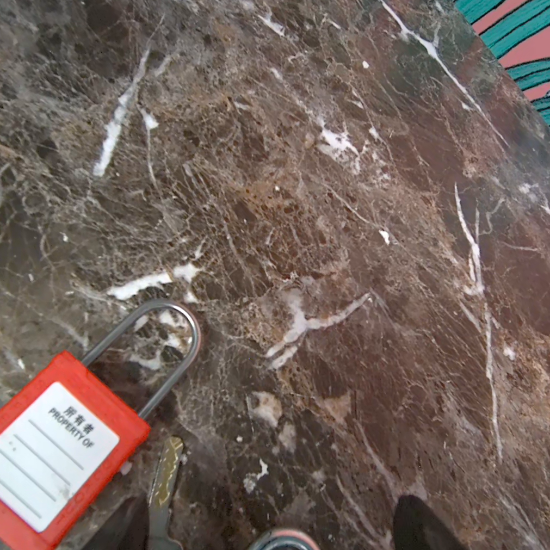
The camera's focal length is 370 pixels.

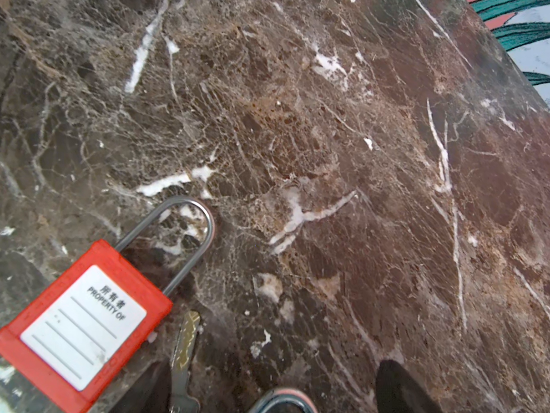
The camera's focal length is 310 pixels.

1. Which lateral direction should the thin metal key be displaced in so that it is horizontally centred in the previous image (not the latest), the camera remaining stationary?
right
